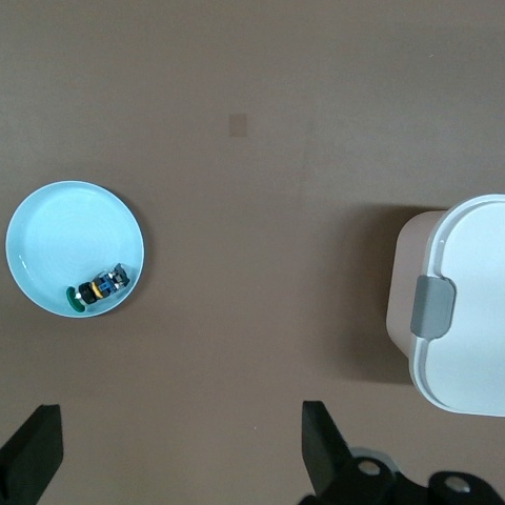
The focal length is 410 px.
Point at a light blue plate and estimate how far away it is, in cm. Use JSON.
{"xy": [71, 231], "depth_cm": 55.7}
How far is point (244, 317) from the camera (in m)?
0.576
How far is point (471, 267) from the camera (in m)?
0.410
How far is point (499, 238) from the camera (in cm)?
40.5
